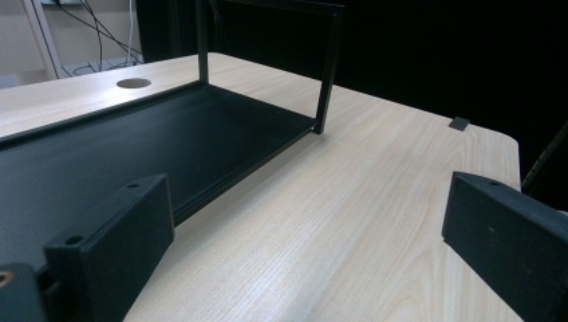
**Question:** how far is the spot at (419, 226) from the spot at (379, 289) in real life
I need it in mm.
**Answer:** Around 71 millimetres.

**Question:** What's the distance to the spot at (299, 232) from the camera position? I need it in mm.
**Answer:** Around 194 millimetres.

**Question:** Looking at this photo, what's the depth of the spot at (419, 226)? I need it in mm.
**Answer:** Around 211 millimetres.

**Question:** Pick the nearer of the spot at (130, 97) and the spot at (379, 289).
**Answer:** The spot at (379, 289).

**Question:** Is the spot at (23, 40) set back farther from the camera than the spot at (367, 177)? Return a boolean.
**Answer:** True

**Question:** Let me know the depth of the spot at (485, 167). I need it in mm.
**Answer:** Around 298 millimetres.

